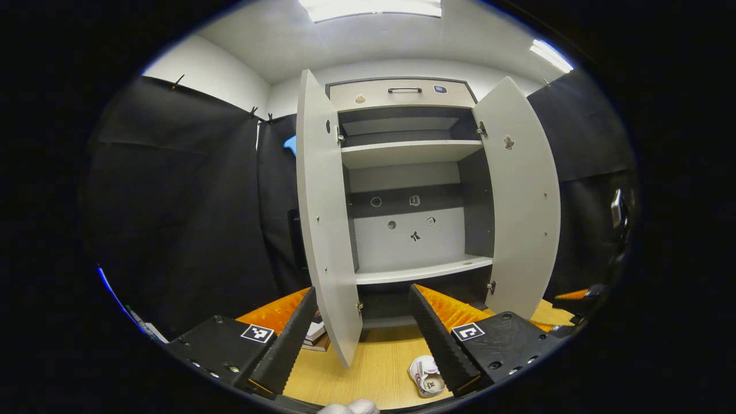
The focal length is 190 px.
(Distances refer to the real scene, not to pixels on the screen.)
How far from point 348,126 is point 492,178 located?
1.779 feet

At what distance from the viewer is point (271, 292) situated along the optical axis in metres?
0.839

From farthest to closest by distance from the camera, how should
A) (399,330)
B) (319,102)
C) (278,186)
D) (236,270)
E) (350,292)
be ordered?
(278,186) > (236,270) > (399,330) > (350,292) > (319,102)

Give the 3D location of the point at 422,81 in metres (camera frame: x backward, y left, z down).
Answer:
(-0.498, -0.203, -0.531)

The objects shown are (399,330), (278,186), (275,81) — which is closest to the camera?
(399,330)

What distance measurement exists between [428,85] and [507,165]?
0.418m

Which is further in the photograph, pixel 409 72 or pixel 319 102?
pixel 409 72

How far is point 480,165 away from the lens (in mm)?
525

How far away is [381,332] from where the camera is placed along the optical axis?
543 mm

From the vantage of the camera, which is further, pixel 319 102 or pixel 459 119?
pixel 459 119

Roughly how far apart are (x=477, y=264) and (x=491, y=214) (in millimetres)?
183

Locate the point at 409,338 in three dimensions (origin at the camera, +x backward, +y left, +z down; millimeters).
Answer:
(-484, -148, 518)

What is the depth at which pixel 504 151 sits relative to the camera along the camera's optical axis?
0.379m

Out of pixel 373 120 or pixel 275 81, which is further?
pixel 275 81

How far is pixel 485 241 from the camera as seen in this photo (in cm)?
52.9

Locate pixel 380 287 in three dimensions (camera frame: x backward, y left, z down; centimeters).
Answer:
(-70.5, -5.8, 37.1)

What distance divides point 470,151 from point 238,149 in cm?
110.8

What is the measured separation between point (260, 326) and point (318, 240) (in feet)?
0.671

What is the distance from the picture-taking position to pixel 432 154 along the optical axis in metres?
0.608

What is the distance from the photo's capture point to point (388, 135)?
72.0 centimetres

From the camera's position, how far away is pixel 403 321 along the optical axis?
46.9 cm

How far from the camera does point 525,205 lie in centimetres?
32.5

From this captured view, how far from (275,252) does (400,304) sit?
739mm
